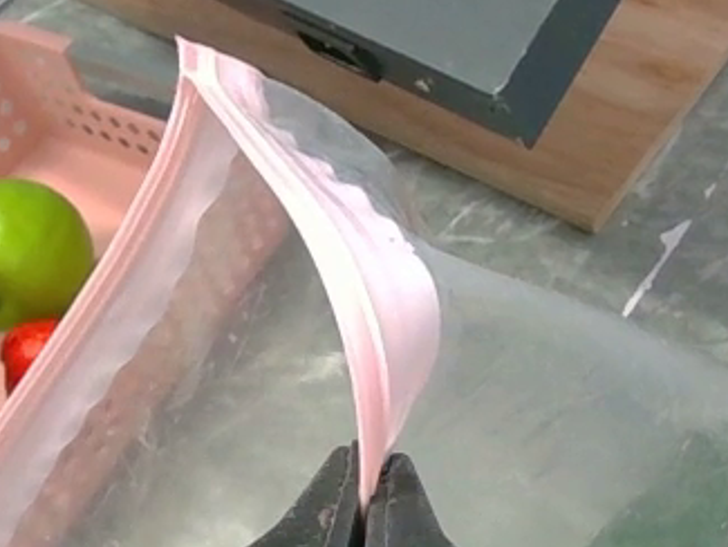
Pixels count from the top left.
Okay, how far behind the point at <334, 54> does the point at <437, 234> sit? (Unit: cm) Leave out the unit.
21

